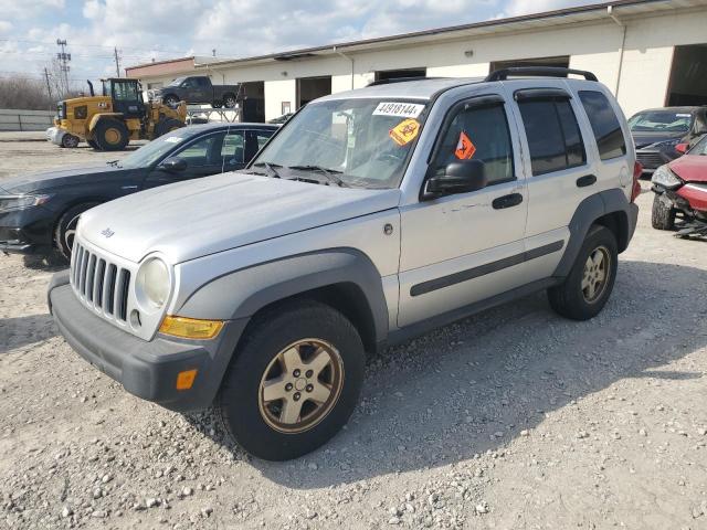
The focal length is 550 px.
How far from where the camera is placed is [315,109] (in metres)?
4.20

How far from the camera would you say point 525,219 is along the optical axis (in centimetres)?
386

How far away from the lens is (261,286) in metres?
2.58

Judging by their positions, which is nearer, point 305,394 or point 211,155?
point 305,394

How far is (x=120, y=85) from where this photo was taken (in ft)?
76.3

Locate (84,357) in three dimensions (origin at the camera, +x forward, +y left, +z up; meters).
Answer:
(2.86, 1.39, -0.48)

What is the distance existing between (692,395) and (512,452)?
56.0 inches

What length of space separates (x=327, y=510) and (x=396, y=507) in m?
0.32

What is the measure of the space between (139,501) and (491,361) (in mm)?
2489

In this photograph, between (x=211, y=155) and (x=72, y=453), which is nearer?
(x=72, y=453)

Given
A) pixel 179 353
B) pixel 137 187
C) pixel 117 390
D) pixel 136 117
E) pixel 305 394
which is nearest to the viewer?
pixel 179 353

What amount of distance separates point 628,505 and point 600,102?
10.7 feet

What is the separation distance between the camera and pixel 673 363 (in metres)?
3.99

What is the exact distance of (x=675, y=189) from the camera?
24.0ft

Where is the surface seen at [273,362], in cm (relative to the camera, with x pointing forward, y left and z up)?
(275, 40, -48)

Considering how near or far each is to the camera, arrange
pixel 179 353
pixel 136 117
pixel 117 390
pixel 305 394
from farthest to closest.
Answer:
pixel 136 117 > pixel 117 390 > pixel 305 394 > pixel 179 353

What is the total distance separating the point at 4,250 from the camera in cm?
593

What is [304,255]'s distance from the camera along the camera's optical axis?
278 cm

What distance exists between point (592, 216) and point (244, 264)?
9.77 feet

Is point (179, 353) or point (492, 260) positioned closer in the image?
point (179, 353)

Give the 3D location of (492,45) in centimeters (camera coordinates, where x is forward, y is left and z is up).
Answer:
(1825, -457, 722)

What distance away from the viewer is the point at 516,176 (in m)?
3.77

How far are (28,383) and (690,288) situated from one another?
19.3 feet
